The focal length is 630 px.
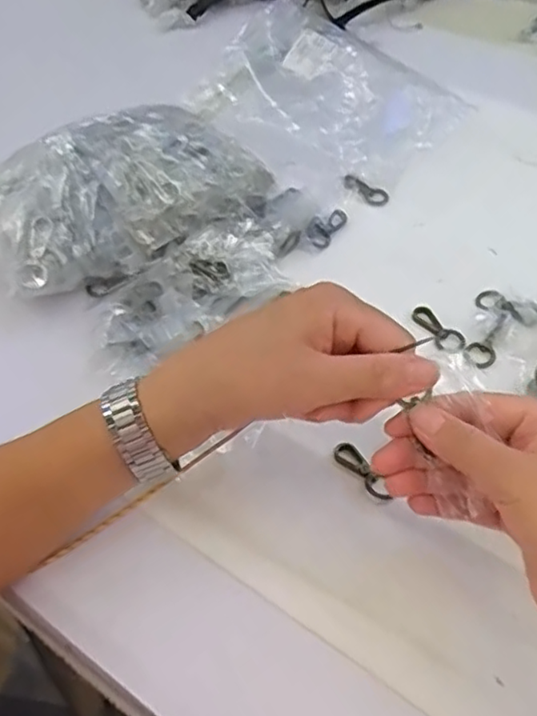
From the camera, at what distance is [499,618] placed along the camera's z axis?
0.35 metres

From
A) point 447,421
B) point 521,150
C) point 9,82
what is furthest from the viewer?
point 9,82

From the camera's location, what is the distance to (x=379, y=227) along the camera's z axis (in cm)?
58.1

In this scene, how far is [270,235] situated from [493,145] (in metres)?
0.27

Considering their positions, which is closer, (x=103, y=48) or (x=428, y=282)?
(x=428, y=282)

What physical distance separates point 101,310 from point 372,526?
271mm

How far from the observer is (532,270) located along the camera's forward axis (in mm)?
538

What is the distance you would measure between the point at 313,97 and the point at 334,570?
1.537ft

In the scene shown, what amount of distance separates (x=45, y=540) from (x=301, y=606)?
157mm

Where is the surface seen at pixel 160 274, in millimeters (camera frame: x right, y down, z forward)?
(-88, -67, 520)

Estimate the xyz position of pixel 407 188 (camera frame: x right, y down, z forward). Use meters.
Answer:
(0.132, -0.159, 0.609)

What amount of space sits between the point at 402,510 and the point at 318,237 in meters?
0.26

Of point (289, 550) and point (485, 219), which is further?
point (485, 219)

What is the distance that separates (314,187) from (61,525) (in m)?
0.37

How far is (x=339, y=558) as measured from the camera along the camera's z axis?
393mm

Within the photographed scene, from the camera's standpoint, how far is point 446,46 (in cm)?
77.6

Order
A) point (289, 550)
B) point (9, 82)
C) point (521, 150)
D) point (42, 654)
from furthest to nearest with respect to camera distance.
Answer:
point (9, 82) → point (521, 150) → point (42, 654) → point (289, 550)

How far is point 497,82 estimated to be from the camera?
72.1 centimetres

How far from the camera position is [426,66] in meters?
0.74

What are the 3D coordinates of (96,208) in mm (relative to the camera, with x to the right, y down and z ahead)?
(-139, -120, 520)

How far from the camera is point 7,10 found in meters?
1.09

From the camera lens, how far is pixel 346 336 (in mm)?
341

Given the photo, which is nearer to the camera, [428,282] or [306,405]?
[306,405]
